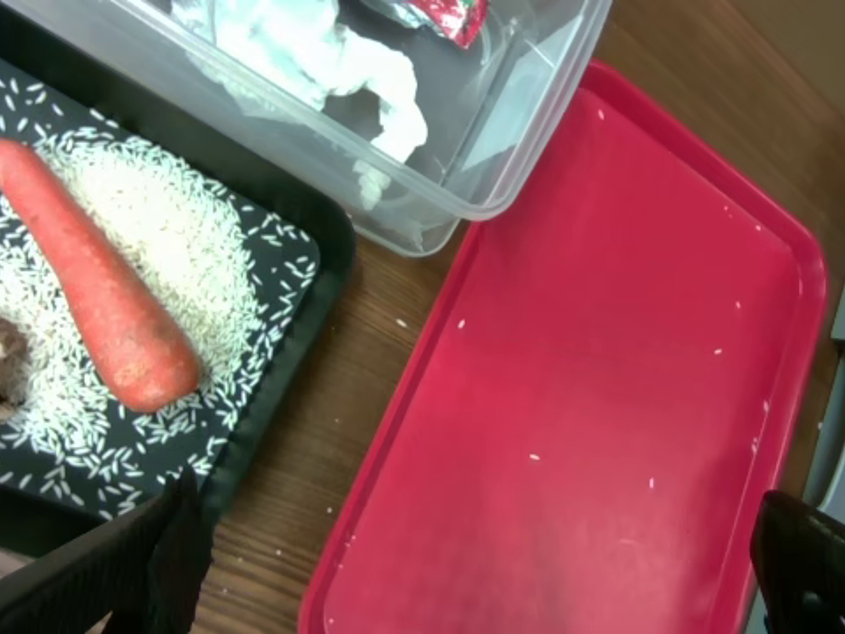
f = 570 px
To center on the orange carrot seen at (x=148, y=363), the arm must translate left.
The orange carrot seen at (x=148, y=363) lies at roughly 24 cm from the camera.
